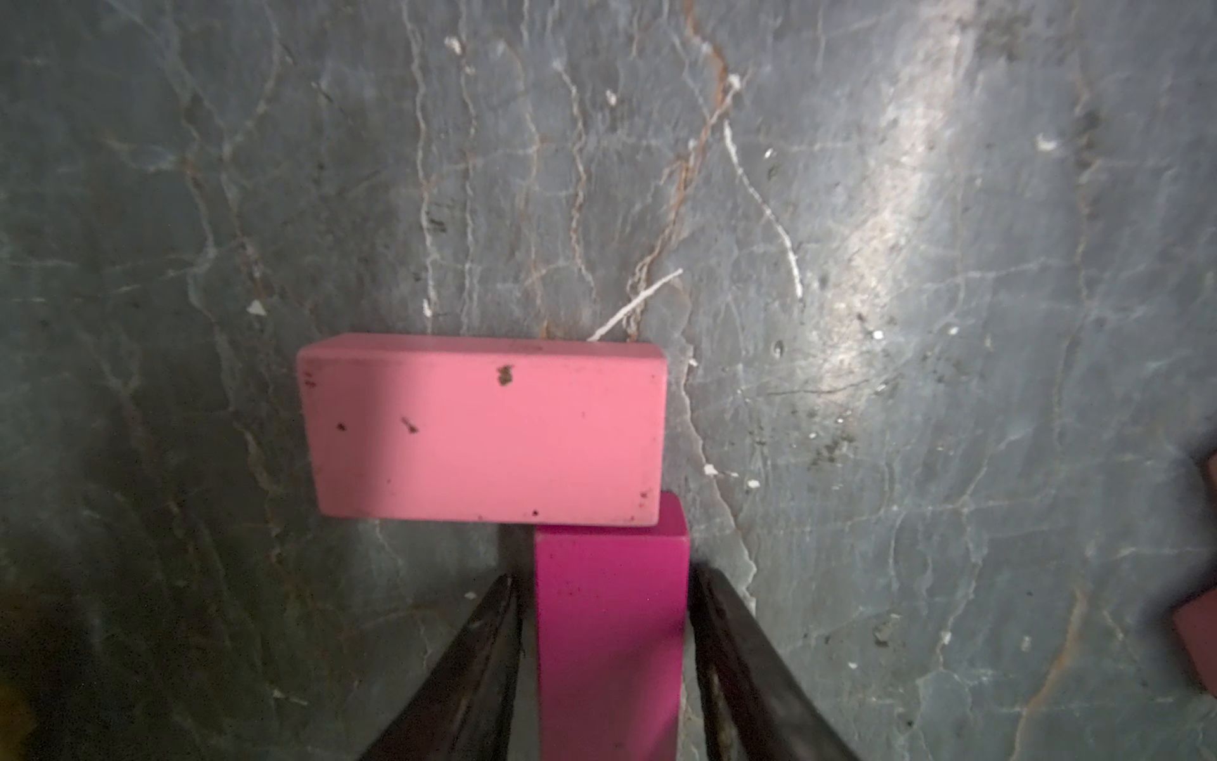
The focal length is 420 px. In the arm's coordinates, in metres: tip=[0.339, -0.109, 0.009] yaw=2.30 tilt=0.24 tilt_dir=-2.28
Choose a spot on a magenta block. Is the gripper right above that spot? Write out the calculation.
Magenta block: at (610, 626)
Where the gripper would land: (607, 605)
Error right in the picture ~ 0.001 m
Error up in the picture ~ 0.009 m, after correcting for the viewing angle (in raw pixels, the point is below the landing spot)
Picture right, in the arm's axes = (cos(yaw), sin(yaw)) = (cos(2.30), sin(2.30)) = (-0.666, 0.746)
Picture up, in the arm's axes = (-sin(yaw), cos(yaw)) = (-0.746, -0.666)
Move = error right * picture right + error up * picture up = 0.001 * (-0.666, 0.746) + 0.009 * (-0.746, -0.666) = (-0.007, -0.005) m
Target = tip + move = (0.339, -0.109) + (-0.007, -0.005) = (0.332, -0.114) m
Length of the move = sqrt((-0.007)**2 + (-0.005)**2) = 0.009 m
Lined up (within 0.02 m)? 0.009 < 0.02, so yes
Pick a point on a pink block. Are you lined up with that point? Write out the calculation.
Pink block: at (486, 428)
Where the gripper would land: (607, 605)
Error right in the picture ~ -0.020 m
Error up in the picture ~ 0.045 m
Picture right, in the arm's axes = (cos(yaw), sin(yaw)) = (cos(2.30), sin(2.30)) = (-0.666, 0.746)
Picture up, in the arm's axes = (-sin(yaw), cos(yaw)) = (-0.746, -0.666)
Move = error right * picture right + error up * picture up = -0.020 * (-0.666, 0.746) + 0.045 * (-0.746, -0.666) = (-0.020, -0.045) m
Target = tip + move = (0.339, -0.109) + (-0.020, -0.045) = (0.319, -0.154) m
Length of the move = sqrt((-0.020)**2 + (-0.045)**2) = 0.049 m
Lined up (within 0.02 m)? 0.049 >= 0.02, so no
